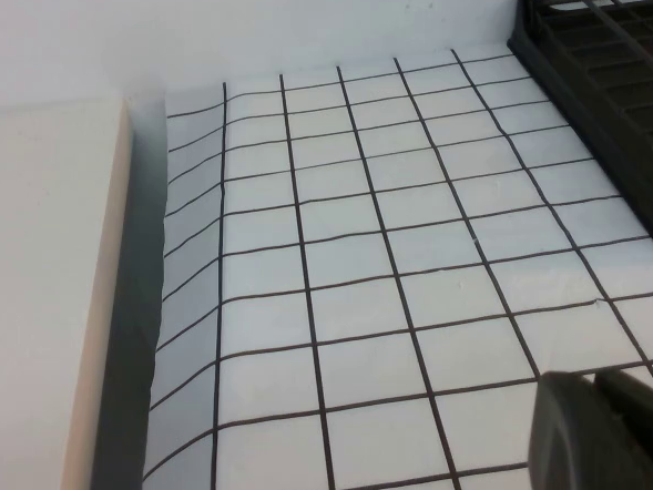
camera-to-point (569, 61) distance: 50 cm
spatial distance point (567, 60) to point (316, 319): 30 cm
point (316, 319) camera range: 36 cm
camera-to-point (110, 9) distance: 54 cm
sensor-to-point (567, 60) distance: 51 cm
